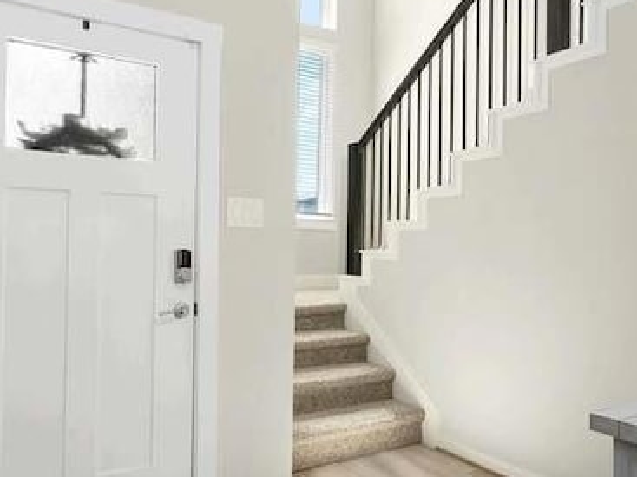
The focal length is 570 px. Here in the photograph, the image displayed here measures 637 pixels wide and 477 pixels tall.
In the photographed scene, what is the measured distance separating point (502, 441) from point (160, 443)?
1.86m

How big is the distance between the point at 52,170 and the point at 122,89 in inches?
17.7

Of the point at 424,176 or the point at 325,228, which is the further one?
the point at 325,228

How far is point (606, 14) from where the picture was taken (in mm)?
2776

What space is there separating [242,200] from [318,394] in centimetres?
147

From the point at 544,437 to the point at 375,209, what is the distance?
7.21 feet

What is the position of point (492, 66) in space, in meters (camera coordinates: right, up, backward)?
(1.09, 1.10, -3.83)

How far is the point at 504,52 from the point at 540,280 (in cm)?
159

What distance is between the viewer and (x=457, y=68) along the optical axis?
4.42 m

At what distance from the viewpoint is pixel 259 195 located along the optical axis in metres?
2.62

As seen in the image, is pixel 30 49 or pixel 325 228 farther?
pixel 325 228

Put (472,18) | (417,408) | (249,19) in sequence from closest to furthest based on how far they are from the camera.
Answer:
(249,19), (417,408), (472,18)

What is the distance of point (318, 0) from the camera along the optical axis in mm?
5432

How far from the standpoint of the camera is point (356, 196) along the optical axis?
15.8 feet

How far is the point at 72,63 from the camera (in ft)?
6.91

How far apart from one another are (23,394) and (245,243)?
1100mm

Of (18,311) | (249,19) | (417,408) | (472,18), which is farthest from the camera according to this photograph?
(472,18)

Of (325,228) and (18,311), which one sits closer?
(18,311)

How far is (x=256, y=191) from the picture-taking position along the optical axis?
2607 millimetres

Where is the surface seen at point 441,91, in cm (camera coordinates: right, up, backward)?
(82, 101, -404)

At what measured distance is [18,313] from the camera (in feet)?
6.43

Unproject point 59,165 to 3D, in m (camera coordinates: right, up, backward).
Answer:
(-0.97, 0.28, -2.05)

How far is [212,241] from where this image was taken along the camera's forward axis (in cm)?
244
